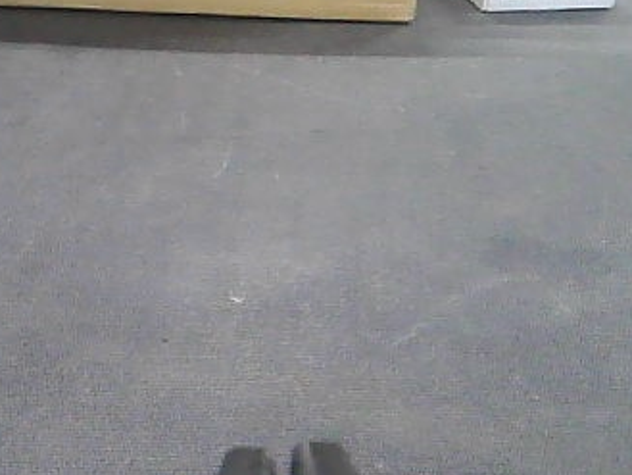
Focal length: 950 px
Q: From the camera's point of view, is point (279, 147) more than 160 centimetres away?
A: No.
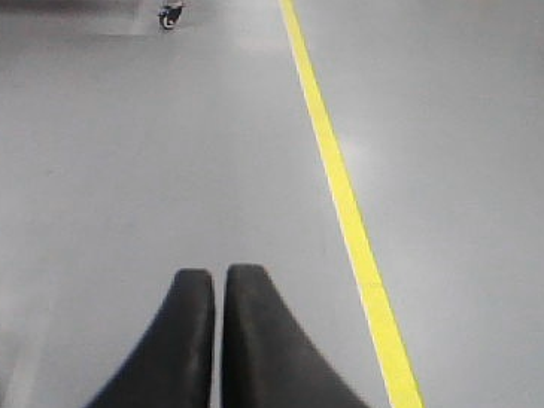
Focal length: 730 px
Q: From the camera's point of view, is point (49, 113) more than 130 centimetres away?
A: Yes.
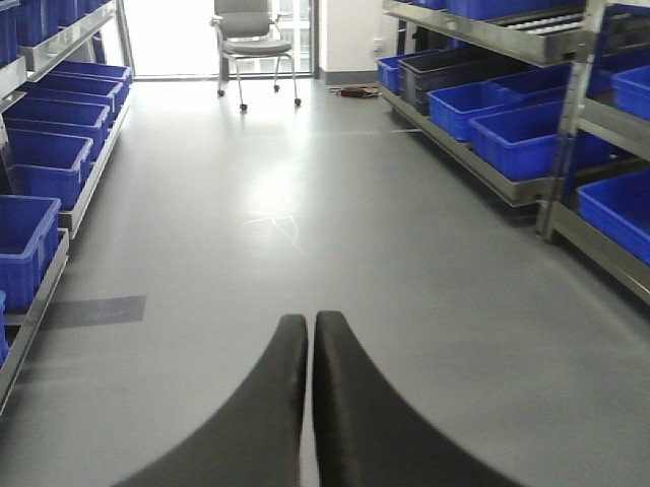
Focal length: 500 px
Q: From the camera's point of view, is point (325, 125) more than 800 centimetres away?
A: No.
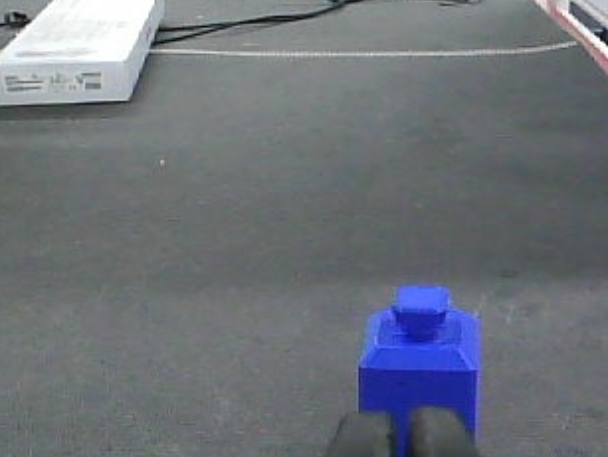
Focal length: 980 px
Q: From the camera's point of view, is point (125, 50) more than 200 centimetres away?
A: No.
